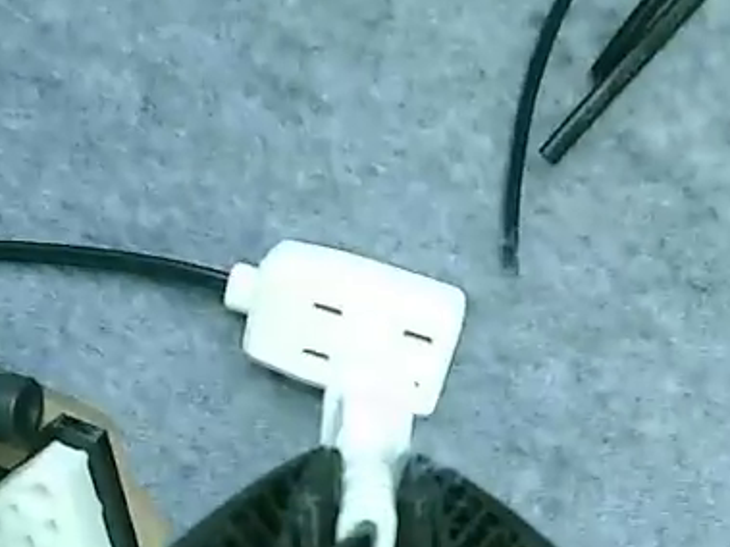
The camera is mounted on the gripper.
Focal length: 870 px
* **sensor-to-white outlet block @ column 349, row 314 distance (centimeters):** 21
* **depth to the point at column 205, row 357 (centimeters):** 23
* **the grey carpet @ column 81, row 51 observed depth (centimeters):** 21
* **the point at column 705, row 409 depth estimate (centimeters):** 22
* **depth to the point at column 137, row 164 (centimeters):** 22
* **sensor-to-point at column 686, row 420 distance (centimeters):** 22
